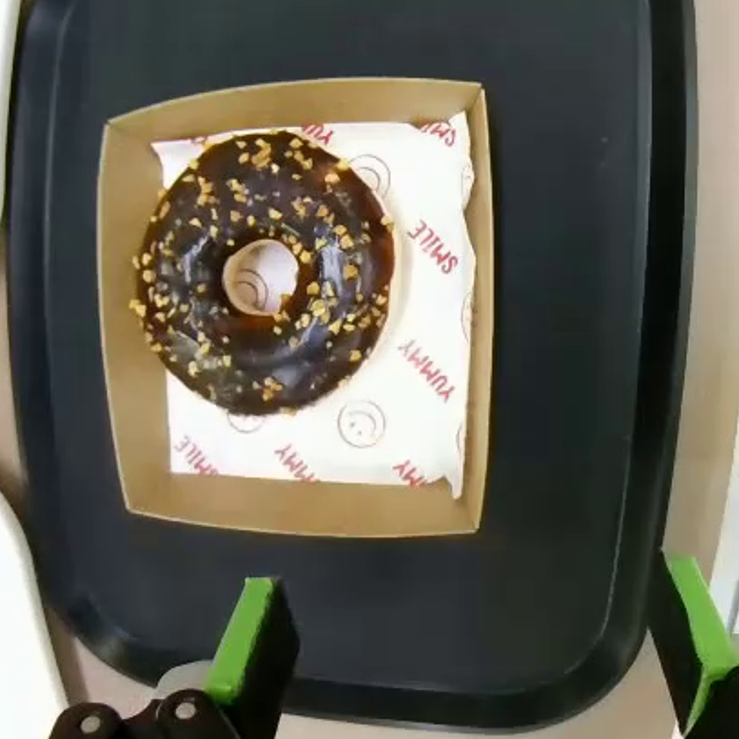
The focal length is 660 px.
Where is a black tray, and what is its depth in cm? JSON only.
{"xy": [502, 629], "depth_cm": 25.1}
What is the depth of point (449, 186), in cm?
21.3
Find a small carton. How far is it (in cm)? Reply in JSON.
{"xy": [220, 502], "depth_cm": 23.4}
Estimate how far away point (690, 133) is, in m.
0.203
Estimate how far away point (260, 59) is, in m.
0.220
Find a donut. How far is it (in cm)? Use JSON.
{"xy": [260, 189], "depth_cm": 19.4}
